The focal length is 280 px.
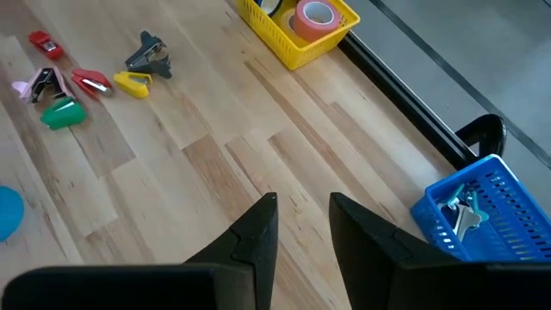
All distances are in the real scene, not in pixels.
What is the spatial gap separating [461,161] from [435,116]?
0.222 ft

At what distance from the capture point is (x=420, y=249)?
0.206 ft

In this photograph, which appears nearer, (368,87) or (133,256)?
(133,256)

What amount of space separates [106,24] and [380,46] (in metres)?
1.63

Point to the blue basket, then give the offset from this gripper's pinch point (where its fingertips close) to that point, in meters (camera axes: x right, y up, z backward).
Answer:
(473, 211), offset (0.213, -0.046, -0.210)

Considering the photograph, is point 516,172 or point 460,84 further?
point 460,84

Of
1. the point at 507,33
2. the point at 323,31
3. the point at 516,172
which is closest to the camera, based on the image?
the point at 323,31

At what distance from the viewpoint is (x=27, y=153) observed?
0.959 ft

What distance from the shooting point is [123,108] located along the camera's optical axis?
0.33m

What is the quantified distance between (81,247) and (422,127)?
0.42 meters

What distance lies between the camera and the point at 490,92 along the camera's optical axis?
1.67 metres

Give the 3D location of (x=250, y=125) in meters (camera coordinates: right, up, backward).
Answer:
(-0.038, 0.037, -0.346)

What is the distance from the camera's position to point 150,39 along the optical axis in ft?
1.13

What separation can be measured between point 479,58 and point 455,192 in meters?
1.93

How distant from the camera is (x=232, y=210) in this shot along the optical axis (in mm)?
301

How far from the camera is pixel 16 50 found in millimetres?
339

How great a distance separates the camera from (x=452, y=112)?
156.0cm

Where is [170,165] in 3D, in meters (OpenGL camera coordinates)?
(-0.123, -0.011, -0.311)
